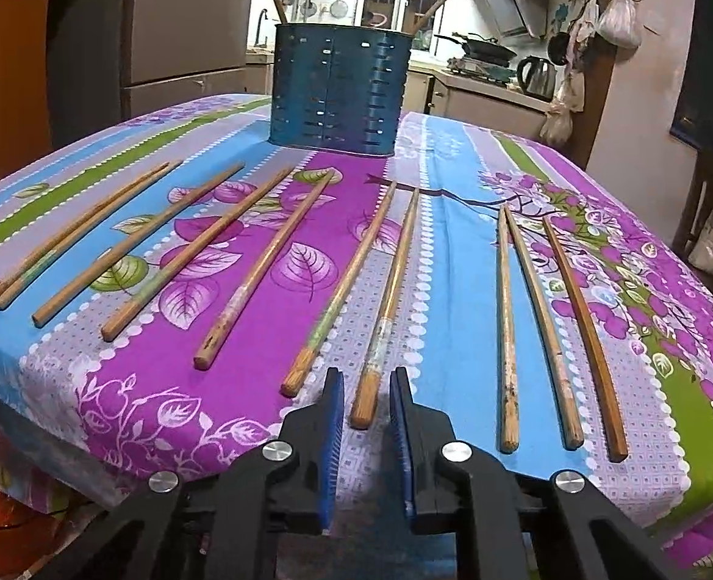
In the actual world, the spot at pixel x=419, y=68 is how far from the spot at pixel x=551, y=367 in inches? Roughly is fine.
120
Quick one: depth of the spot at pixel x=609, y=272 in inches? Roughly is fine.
9
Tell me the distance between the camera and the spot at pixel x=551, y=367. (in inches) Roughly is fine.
6
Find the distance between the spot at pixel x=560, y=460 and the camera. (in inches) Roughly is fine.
5
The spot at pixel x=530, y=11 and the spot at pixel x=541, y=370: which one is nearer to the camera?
spot at pixel x=541, y=370
